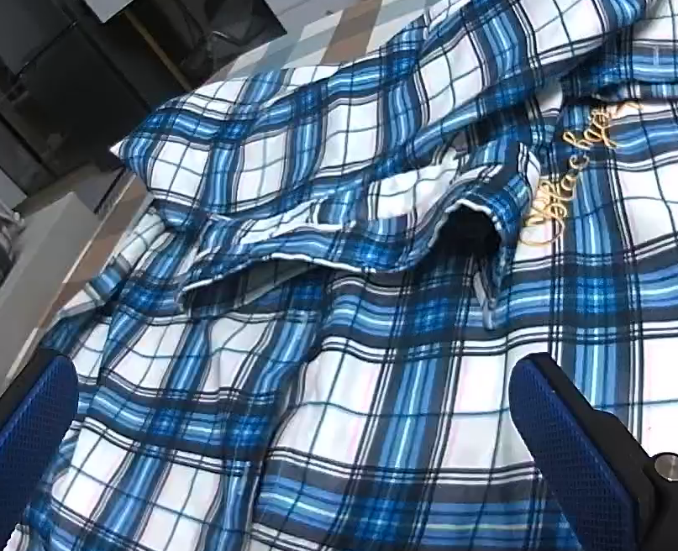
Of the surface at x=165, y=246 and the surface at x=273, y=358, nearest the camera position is the surface at x=273, y=358.
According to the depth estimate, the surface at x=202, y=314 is 13.4 in from the camera.
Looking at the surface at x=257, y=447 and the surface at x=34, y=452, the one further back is the surface at x=257, y=447.
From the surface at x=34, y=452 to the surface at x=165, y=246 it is 13.7 in.
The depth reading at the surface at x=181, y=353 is 13.1 in.
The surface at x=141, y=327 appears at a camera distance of 14.8 in.
